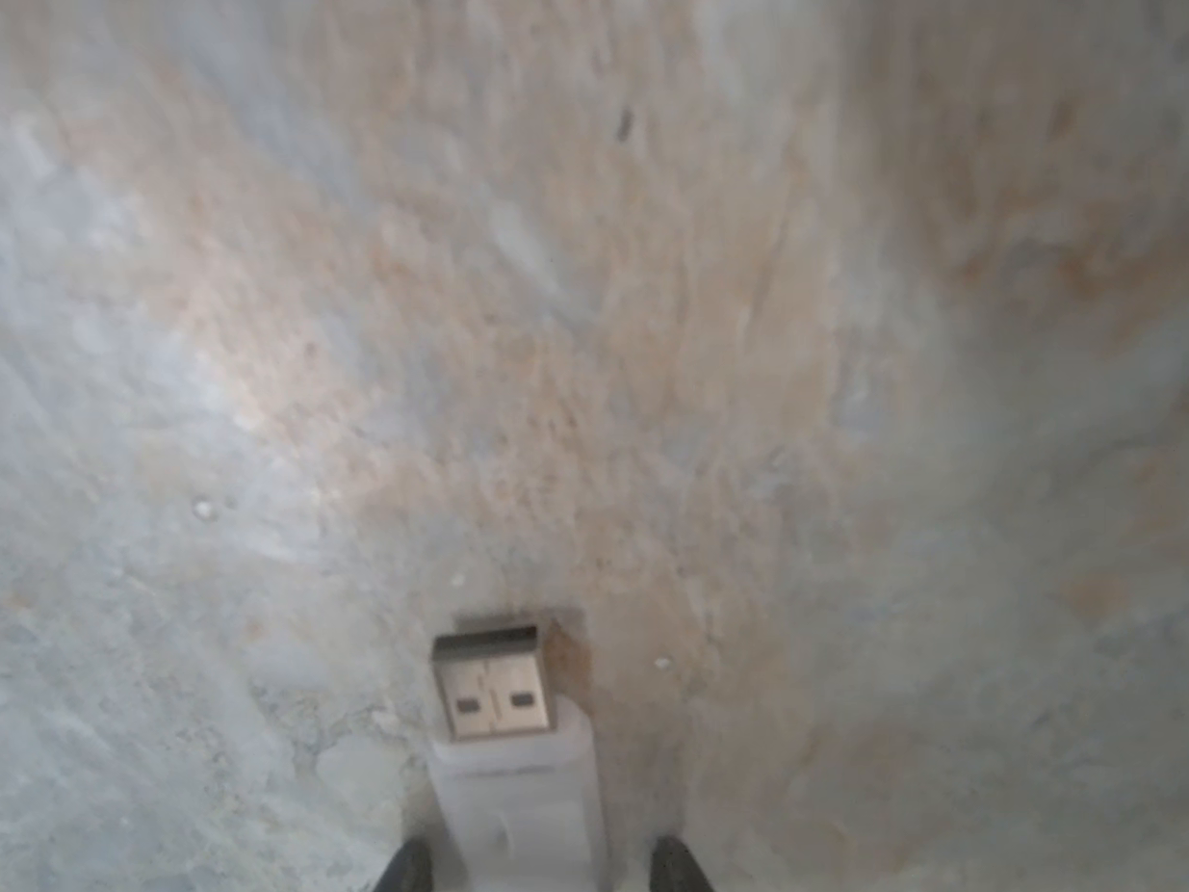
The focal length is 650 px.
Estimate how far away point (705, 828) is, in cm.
9.3
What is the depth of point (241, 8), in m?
0.049
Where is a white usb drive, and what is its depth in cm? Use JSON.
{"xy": [522, 821], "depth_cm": 8.7}
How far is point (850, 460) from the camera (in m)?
0.066
